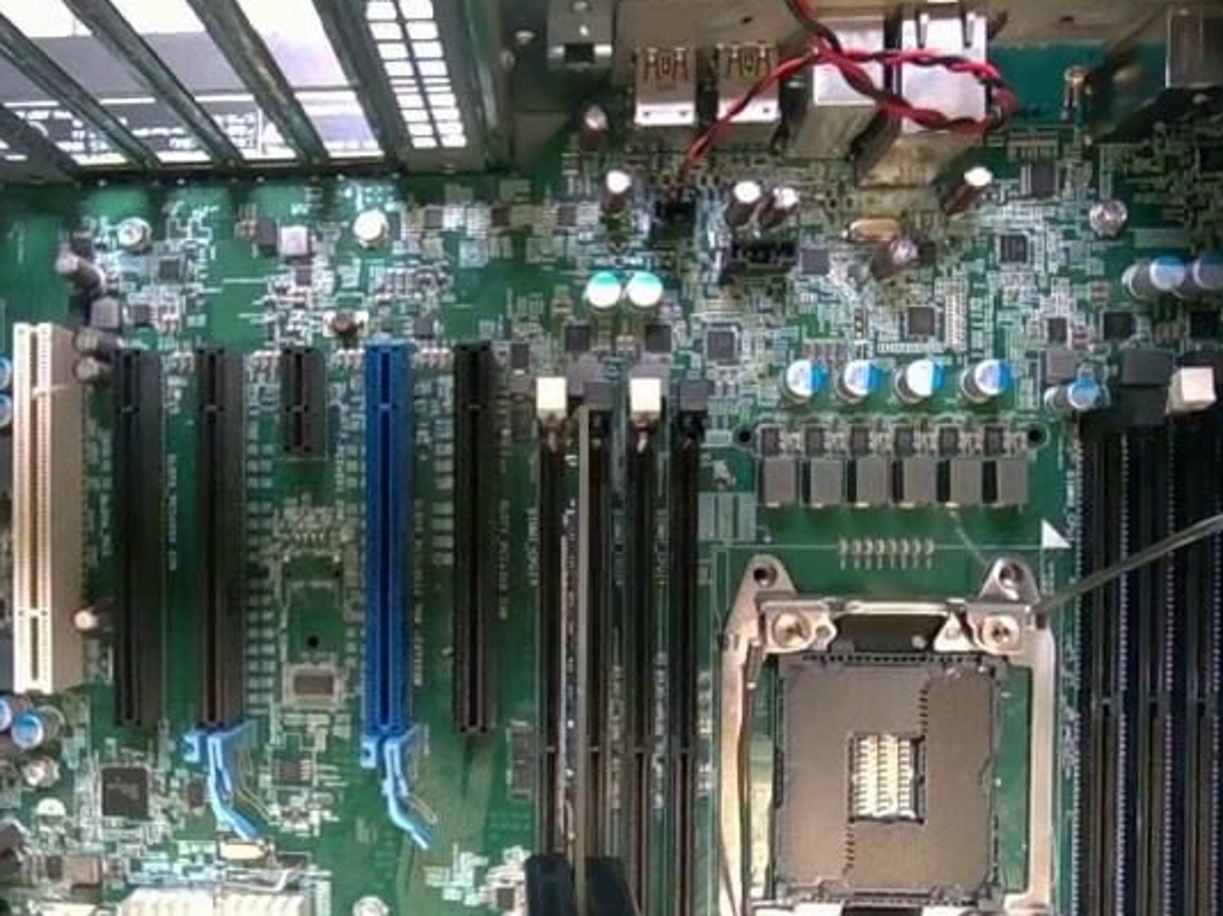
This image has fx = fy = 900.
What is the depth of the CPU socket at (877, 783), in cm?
20.9
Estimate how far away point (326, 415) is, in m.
0.217
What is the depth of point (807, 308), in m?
0.210
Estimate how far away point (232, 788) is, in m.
0.219
